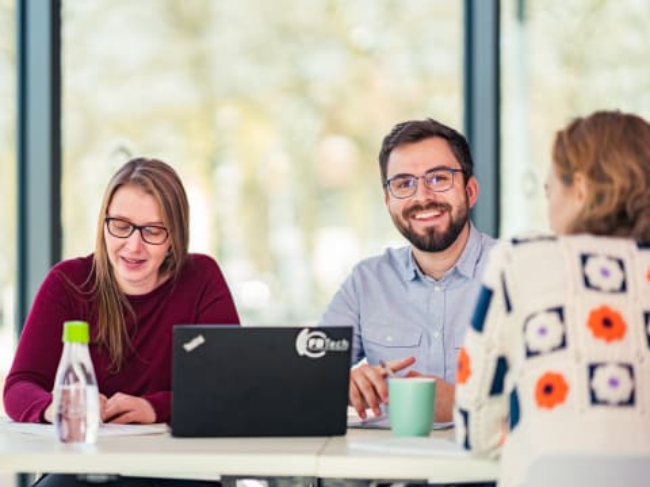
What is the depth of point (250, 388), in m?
2.42
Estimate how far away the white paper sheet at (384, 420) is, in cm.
273.2
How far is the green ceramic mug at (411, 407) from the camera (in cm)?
248.8
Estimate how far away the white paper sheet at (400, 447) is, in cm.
234.8
